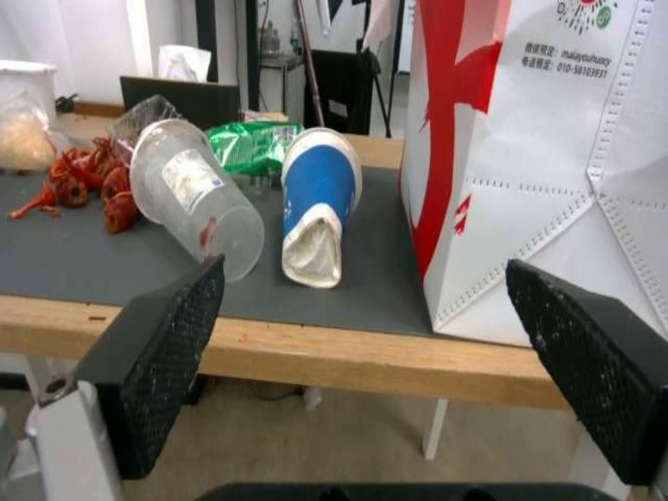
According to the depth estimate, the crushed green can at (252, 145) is 48.5 centimeters from the camera.
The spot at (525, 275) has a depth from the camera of 10.9 centimeters.
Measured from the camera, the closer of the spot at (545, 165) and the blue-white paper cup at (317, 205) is the spot at (545, 165).
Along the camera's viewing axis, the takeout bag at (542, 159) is 22.2 centimeters out.
